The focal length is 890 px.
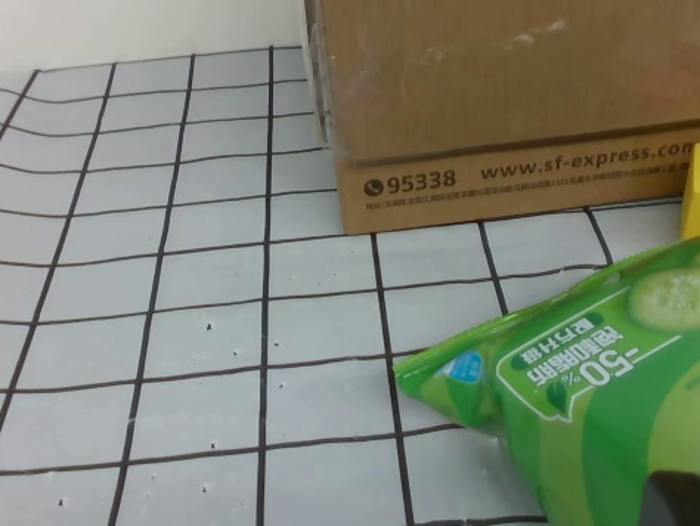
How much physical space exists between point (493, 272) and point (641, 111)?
3.48 inches

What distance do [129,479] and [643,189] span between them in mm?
250

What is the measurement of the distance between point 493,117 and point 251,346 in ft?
0.441

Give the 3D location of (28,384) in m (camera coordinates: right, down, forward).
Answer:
(-0.124, 0.047, 0.347)

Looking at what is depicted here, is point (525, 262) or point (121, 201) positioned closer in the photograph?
point (525, 262)

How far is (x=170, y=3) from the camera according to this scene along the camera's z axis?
54.8cm

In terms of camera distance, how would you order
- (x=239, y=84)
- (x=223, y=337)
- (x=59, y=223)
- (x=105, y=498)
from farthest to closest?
(x=239, y=84) > (x=59, y=223) > (x=223, y=337) > (x=105, y=498)

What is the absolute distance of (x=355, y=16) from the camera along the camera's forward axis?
331 mm

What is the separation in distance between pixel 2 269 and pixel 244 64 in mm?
214

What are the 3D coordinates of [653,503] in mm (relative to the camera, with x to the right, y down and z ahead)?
(36, 29, 106)

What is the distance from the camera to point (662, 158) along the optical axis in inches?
15.26

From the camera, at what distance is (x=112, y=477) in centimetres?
30.6

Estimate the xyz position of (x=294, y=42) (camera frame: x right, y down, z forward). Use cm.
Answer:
(-3.5, -13.8, 56.9)

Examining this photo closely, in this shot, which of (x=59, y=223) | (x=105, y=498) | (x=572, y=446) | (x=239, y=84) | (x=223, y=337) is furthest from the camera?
(x=239, y=84)

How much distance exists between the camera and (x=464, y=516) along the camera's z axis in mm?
280

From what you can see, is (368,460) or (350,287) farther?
(350,287)

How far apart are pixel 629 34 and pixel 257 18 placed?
0.274m

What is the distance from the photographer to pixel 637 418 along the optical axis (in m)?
0.223

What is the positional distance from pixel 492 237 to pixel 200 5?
0.261 metres

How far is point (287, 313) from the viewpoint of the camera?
1.199 feet

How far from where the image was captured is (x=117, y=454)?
1.030 ft

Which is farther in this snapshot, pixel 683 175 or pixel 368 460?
pixel 683 175

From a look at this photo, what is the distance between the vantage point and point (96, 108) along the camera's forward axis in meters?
0.523
